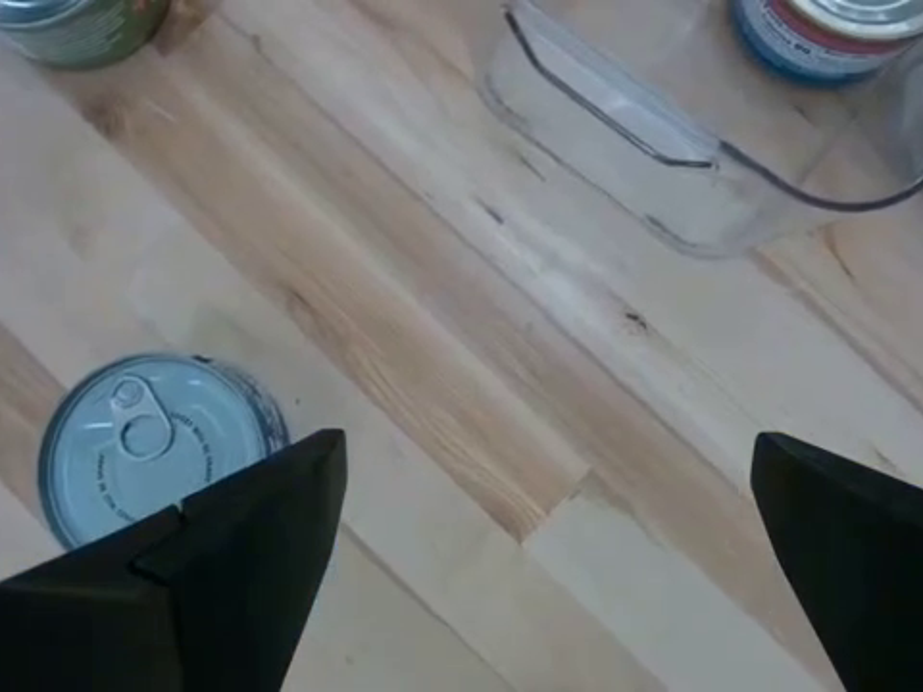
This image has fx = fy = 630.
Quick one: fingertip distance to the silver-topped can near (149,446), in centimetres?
About 18.9 centimetres
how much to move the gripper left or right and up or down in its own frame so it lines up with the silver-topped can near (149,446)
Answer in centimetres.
14.0 centimetres to the left / 6.1 centimetres down
